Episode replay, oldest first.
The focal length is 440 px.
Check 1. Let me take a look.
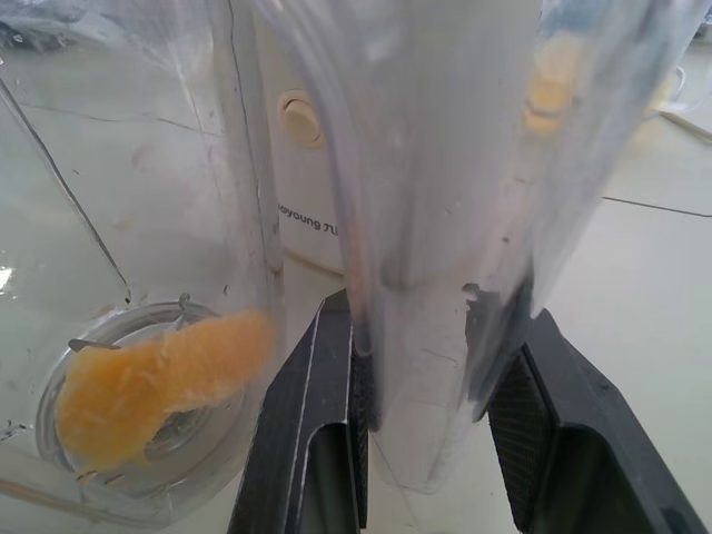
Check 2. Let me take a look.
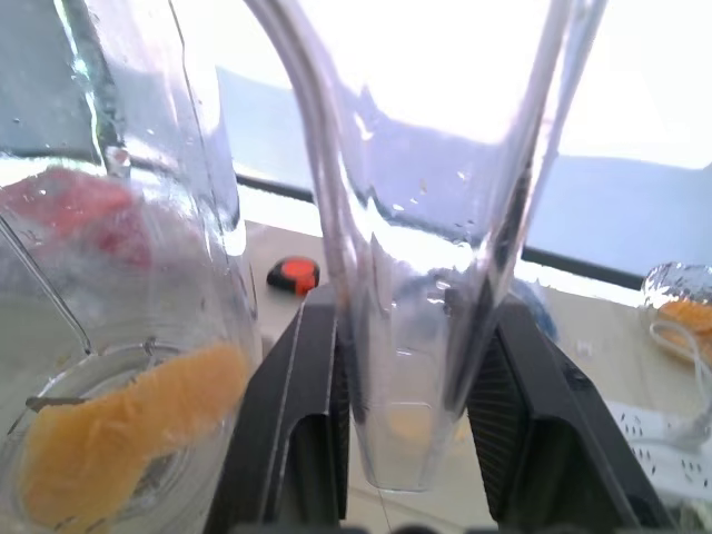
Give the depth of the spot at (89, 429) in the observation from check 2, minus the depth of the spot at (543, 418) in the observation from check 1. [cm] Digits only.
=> 3.3
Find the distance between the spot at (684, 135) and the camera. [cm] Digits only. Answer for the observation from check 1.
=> 29.1
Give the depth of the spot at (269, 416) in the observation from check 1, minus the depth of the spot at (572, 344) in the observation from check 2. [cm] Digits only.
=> -47.8
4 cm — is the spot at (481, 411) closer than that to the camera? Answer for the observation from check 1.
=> No
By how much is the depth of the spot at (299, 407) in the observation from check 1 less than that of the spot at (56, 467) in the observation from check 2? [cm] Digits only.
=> 3.5
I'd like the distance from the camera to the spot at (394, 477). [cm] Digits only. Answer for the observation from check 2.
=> 10.3
